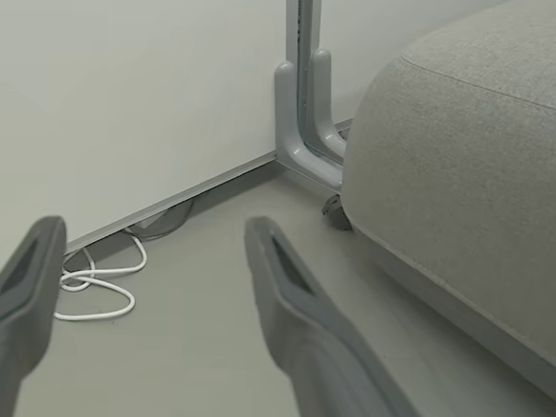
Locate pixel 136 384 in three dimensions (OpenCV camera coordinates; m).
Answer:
(-0.183, 0.233, 0.595)

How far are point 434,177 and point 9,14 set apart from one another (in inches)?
20.04

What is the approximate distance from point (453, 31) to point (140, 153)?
0.440m

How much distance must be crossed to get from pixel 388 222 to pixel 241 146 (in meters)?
0.326

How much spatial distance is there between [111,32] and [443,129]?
0.414 m

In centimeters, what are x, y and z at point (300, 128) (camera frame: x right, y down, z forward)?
(4.0, -15.2, 91.2)

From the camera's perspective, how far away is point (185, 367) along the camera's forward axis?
0.617 metres

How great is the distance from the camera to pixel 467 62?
0.509 meters

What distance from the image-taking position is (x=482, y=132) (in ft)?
1.556

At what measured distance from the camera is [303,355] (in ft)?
0.248

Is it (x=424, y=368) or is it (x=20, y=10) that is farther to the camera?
(x=424, y=368)

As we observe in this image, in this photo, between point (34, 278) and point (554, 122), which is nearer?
point (34, 278)

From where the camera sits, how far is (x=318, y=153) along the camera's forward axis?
923 mm

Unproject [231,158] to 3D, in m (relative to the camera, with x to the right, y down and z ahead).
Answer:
(-0.082, -0.089, 0.830)

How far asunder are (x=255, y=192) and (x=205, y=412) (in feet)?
1.486

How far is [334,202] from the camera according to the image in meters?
0.840

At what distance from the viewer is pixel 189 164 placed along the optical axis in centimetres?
77.7

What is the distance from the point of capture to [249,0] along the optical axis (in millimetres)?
701

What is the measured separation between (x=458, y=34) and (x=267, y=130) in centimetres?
37.3

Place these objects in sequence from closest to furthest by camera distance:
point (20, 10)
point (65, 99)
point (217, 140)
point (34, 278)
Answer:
point (34, 278), point (20, 10), point (65, 99), point (217, 140)

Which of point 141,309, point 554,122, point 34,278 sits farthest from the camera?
point 141,309

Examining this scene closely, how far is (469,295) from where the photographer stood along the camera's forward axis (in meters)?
0.546

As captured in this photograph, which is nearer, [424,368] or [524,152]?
[524,152]
